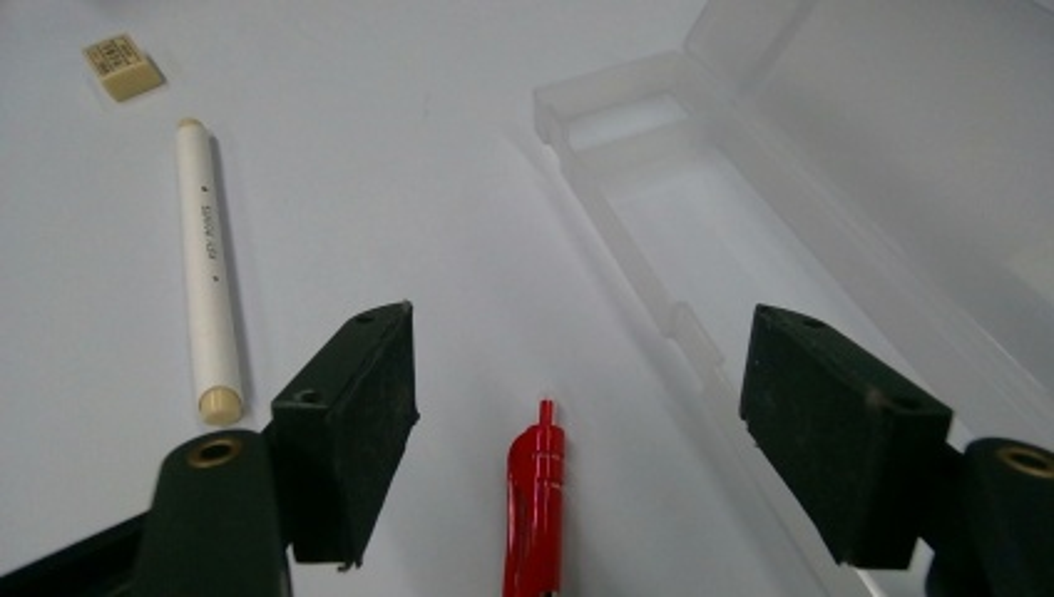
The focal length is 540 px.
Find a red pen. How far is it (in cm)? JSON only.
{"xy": [535, 506], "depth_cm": 14.5}
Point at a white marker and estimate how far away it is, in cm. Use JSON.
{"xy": [207, 267], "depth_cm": 18.9}
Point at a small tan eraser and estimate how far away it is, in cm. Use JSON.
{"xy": [123, 65], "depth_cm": 25.5}
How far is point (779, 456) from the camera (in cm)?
8.9
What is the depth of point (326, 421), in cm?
6.6
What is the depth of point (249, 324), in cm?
18.8
